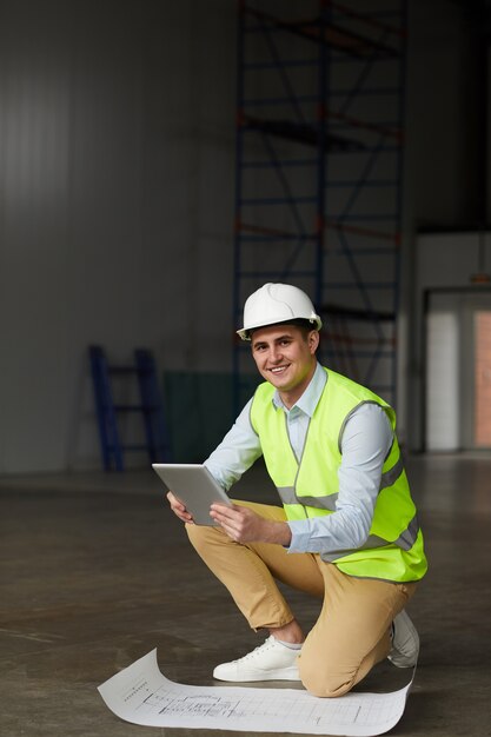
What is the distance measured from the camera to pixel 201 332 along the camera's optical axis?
20109 mm

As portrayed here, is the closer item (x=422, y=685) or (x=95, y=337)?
(x=422, y=685)

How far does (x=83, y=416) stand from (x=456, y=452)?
8.67 m

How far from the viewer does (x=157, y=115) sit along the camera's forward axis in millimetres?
19172

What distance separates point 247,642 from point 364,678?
868 millimetres

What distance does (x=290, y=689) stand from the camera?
5156 mm

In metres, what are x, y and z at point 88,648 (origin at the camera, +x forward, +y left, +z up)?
(6.03, 0.69, -1.23)

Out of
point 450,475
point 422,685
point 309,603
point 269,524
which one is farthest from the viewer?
point 450,475

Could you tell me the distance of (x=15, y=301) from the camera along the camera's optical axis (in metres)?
16.8

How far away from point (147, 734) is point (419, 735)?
0.90 m

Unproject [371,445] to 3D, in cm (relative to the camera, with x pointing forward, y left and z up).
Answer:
(475, -43, -27)

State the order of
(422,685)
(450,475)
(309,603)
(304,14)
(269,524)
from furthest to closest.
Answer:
1. (304,14)
2. (450,475)
3. (309,603)
4. (422,685)
5. (269,524)

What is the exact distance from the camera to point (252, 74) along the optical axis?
827 inches

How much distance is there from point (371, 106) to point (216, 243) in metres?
5.27

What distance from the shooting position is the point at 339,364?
74.0 ft

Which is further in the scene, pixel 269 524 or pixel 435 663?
pixel 435 663

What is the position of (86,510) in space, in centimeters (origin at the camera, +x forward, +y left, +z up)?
(1241, 144, -128)

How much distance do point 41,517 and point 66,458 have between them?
5.96m

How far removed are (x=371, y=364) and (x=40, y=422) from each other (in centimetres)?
781

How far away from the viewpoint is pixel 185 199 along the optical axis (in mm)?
19766

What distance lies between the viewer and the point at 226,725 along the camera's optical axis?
4.64 m

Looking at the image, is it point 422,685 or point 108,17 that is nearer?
point 422,685

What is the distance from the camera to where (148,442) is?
742 inches
